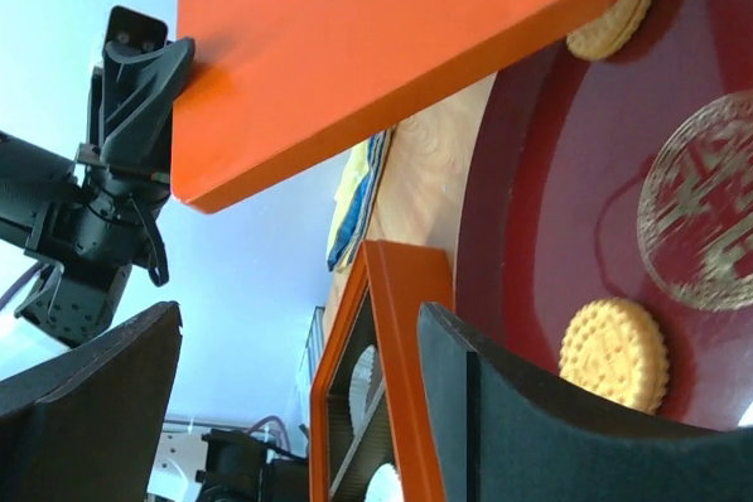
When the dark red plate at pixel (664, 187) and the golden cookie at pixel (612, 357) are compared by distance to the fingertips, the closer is the golden cookie.
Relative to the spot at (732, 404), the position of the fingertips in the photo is higher.
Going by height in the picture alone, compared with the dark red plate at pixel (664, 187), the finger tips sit lower.
